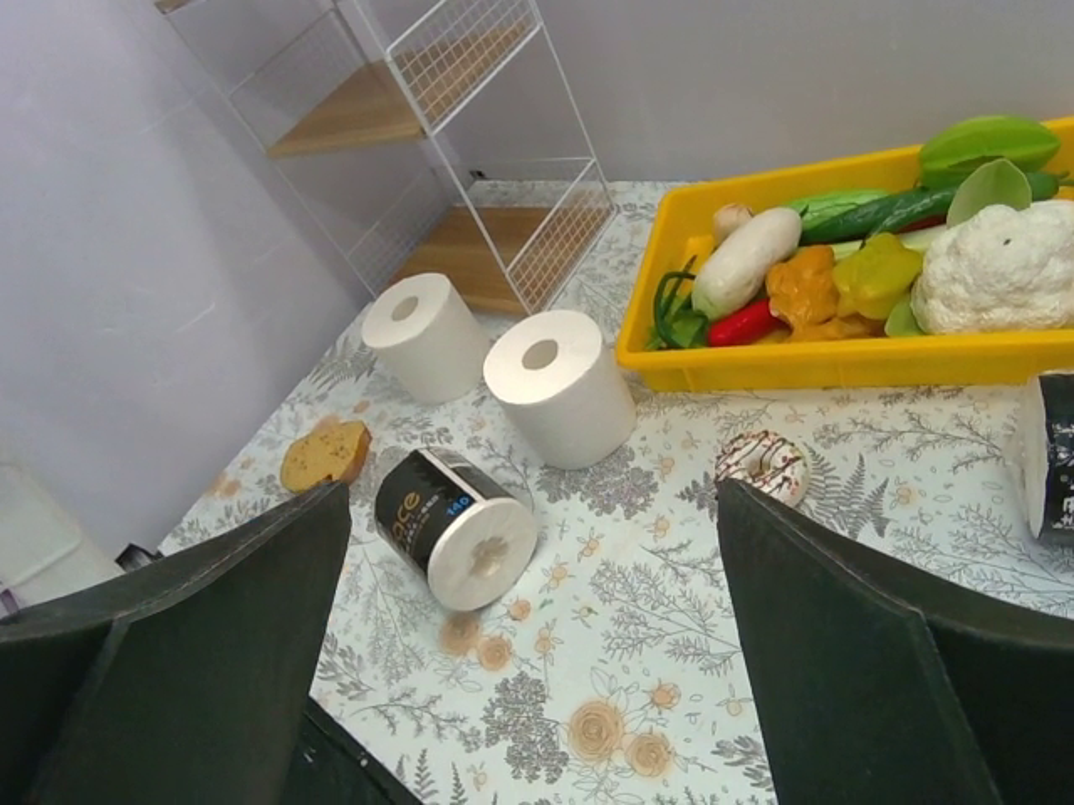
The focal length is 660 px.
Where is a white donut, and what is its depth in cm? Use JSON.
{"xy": [762, 460], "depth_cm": 50.3}
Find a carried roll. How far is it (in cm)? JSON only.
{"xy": [442, 512], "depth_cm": 51.0}
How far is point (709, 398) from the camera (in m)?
0.595
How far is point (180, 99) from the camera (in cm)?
75.6
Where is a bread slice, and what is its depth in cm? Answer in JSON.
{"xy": [329, 453], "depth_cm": 73.7}
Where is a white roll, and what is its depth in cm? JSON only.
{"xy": [554, 376], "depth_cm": 54.6}
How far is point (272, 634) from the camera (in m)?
0.106
